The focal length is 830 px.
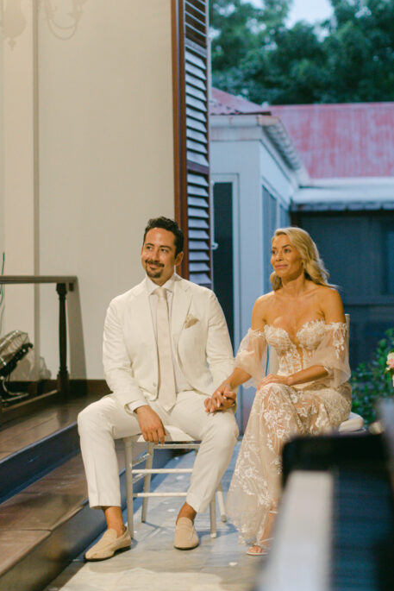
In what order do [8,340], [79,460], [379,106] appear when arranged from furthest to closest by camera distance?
[379,106] → [8,340] → [79,460]

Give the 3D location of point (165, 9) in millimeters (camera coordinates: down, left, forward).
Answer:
(-1741, 196, 5011)

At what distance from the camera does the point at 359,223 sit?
32.8ft

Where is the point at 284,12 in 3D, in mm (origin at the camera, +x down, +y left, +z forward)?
(-6403, -1987, 18499)

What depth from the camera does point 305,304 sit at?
11.5 feet

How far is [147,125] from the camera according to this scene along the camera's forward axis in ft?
16.6

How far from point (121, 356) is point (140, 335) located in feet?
0.41

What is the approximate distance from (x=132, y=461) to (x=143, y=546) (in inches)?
14.7

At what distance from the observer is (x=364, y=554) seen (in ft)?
2.10

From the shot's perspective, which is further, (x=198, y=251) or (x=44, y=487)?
(x=198, y=251)

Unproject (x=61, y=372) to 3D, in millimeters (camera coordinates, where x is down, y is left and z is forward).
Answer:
(462, 817, 5103)

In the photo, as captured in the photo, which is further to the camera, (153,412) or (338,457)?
(153,412)

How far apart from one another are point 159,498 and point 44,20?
297 centimetres

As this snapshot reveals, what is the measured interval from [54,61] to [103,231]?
110 cm

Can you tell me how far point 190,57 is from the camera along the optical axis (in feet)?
16.4

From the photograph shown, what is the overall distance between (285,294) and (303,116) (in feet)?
46.4

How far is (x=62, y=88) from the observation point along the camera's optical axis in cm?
515

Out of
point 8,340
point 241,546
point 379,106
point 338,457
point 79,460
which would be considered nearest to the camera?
point 338,457

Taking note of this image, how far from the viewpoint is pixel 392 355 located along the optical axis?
356 centimetres

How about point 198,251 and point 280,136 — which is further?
point 280,136

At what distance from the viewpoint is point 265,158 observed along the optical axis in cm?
724

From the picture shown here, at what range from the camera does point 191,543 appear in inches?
132

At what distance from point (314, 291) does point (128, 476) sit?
1.09 m
